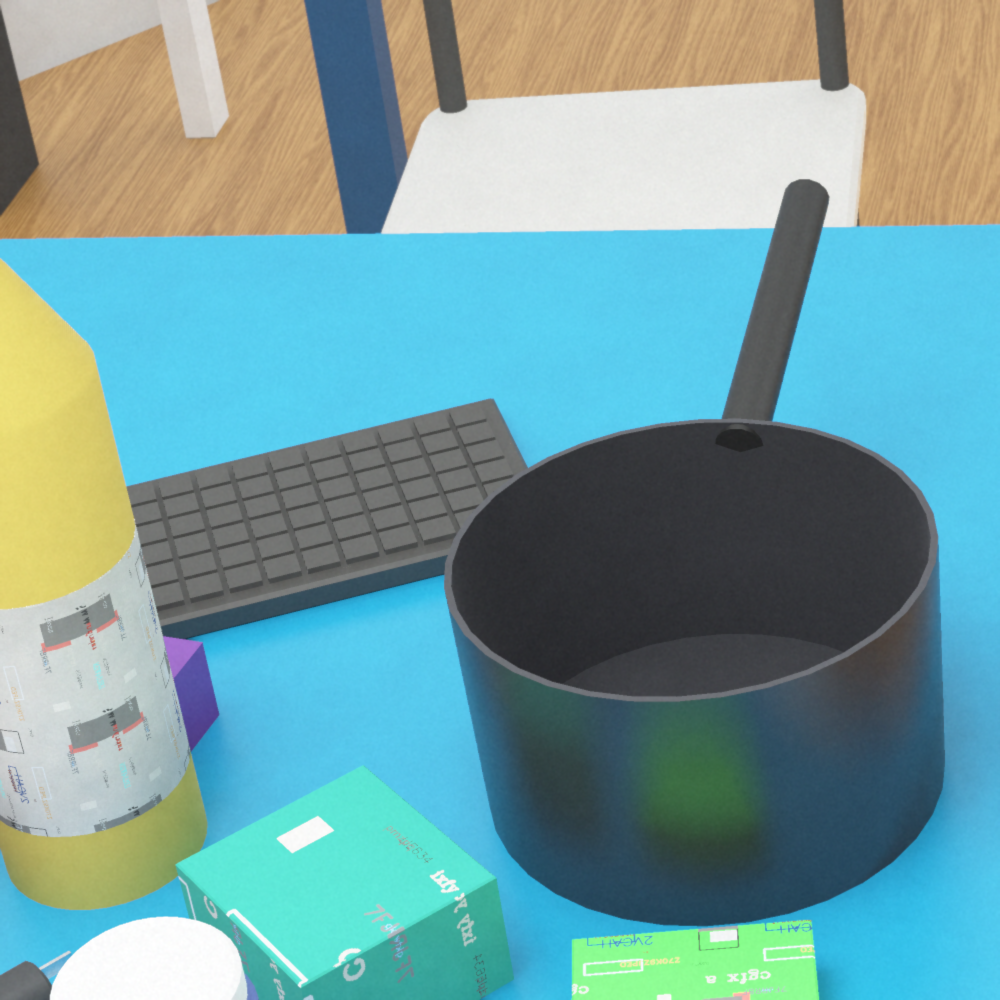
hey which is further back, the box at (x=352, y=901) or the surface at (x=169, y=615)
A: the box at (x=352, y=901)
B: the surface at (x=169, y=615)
B
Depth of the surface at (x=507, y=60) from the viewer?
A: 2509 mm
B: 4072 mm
B
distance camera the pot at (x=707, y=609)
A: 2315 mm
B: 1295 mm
B
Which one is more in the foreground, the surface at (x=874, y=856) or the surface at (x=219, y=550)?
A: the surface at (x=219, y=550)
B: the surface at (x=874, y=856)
B
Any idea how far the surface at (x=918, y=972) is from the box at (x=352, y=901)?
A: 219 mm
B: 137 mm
A
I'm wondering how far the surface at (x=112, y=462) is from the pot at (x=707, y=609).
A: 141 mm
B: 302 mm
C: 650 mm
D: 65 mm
B
